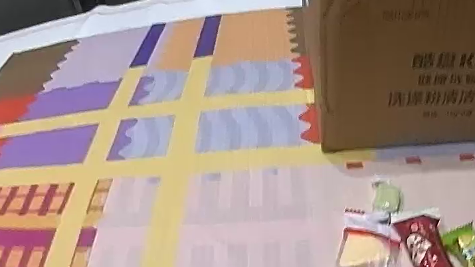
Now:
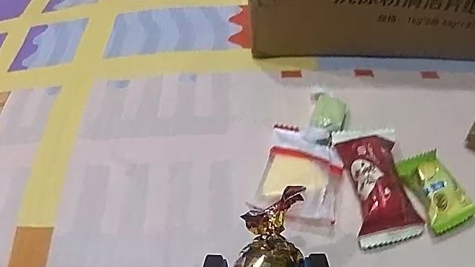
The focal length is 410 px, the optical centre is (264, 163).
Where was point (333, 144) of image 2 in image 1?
[391, 223]
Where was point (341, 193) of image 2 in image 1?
[399, 261]
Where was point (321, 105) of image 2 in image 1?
[380, 191]
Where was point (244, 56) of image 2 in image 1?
[315, 151]
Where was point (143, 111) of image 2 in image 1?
[236, 200]
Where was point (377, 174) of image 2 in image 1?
[427, 245]
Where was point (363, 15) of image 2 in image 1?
[411, 114]
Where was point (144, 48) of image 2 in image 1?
[230, 144]
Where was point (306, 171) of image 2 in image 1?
[372, 245]
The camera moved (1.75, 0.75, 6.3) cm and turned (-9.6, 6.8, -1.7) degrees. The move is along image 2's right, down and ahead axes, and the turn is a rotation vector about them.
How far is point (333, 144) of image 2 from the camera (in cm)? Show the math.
In image 1: (391, 223)
Lens distortion: too large to triangulate
Estimated depth ~ 22.3 cm
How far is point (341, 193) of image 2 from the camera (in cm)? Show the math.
In image 1: (399, 261)
Lens distortion: too large to triangulate
Estimated depth ~ 20.8 cm
